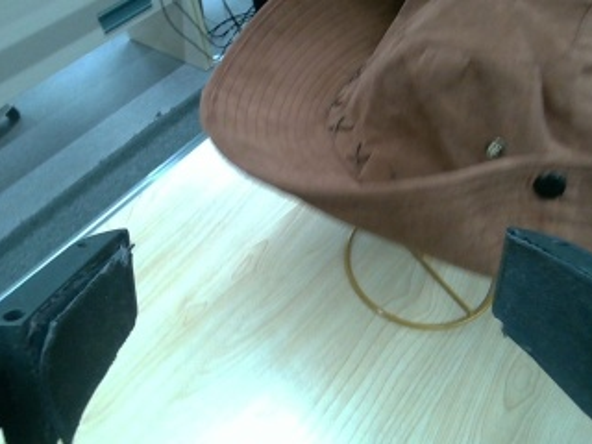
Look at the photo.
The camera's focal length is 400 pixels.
nearer the camera, the hat located at x=450, y=111 or pixel x=60, y=221: The hat located at x=450, y=111
nearer the camera, pixel x=356, y=365 or pixel x=12, y=121: Pixel x=356, y=365
nearer the camera, pixel x=150, y=283 or pixel x=124, y=124: Pixel x=150, y=283
distance from camera to pixel x=263, y=250: 45.8 cm
pixel x=278, y=332 depth estimate: 40.2 cm
